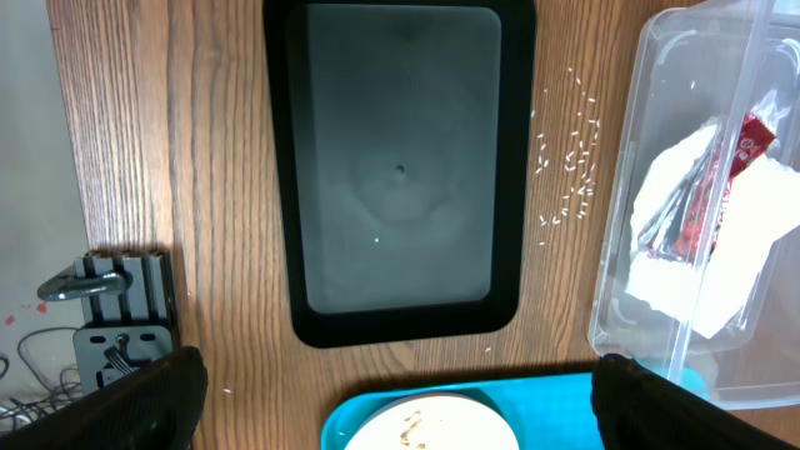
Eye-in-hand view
Operator: Measure how far the black tray at 401,75 sits above or below the gripper's centerline in the wrist view. A rough figure will do. Spell it out.
Robot: thirty-nine millimetres up
Operator: Along the approach direction, how far must the gripper still advance to reach the black tray at 401,75? A rough figure will do. Spell it out.
Robot: two hundred sixty-four millimetres
